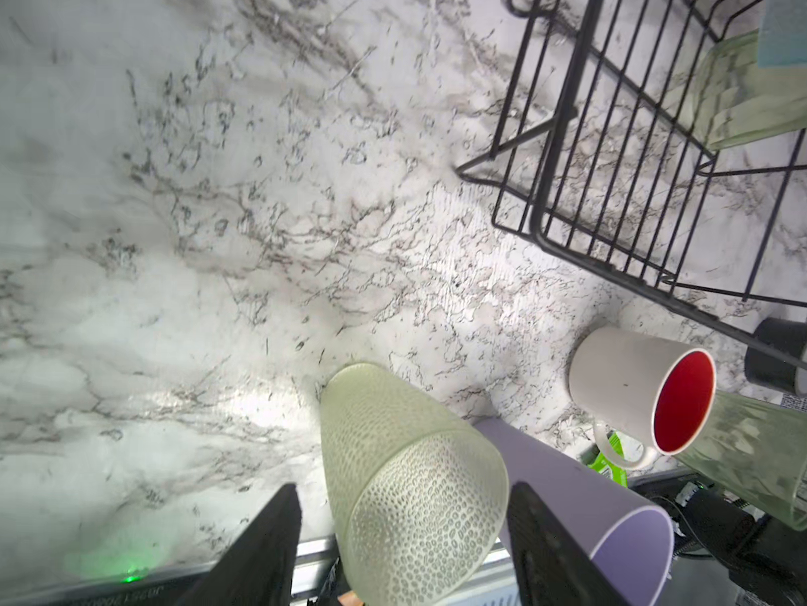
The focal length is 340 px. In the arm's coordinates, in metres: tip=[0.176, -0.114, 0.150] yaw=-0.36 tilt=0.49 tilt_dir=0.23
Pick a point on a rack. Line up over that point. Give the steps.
Rack: pixel (627, 238)
Where the gripper would land: (307, 351)
Offset right in the picture ≈ 0.305 m
Offset up in the picture ≈ 0.069 m
Picture right, in the arm's axes = (cos(yaw), sin(yaw)) = (cos(-0.36), sin(-0.36)) = (0.936, -0.352)
Picture up, in the arm's axes = (-sin(yaw), cos(yaw)) = (0.352, 0.936)
Move = offset right × picture right + offset up × picture up = 0.305 × (0.936, -0.352) + 0.069 × (0.352, 0.936) = (0.310, -0.043) m
Target = tip + move = (0.176, -0.114) + (0.310, -0.043) = (0.486, -0.157) m
Distance to move = √(0.310² + (-0.043)²) = 0.313 m
Lined up already (within 0.02 m)? 0.313 ≥ 0.02, so no
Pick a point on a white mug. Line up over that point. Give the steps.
White mug: pixel (644, 382)
Where the gripper would land: (307, 351)
Offset right in the picture ≈ 0.241 m
Offset up in the picture ≈ -0.032 m
Picture right, in the arm's axes = (cos(yaw), sin(yaw)) = (cos(-0.36), sin(-0.36)) = (0.936, -0.352)
Picture up, in the arm's axes = (-sin(yaw), cos(yaw)) = (0.352, 0.936)
Move = offset right × picture right + offset up × picture up = 0.241 × (0.936, -0.352) + (-0.032) × (0.352, 0.936) = (0.214, -0.115) m
Target = tip + move = (0.176, -0.114) + (0.214, -0.115) = (0.390, -0.229) m
Distance to move = √(0.214² + (-0.115)²) = 0.243 m
Lined up already (within 0.02 m)? 0.243 ≥ 0.02, so no
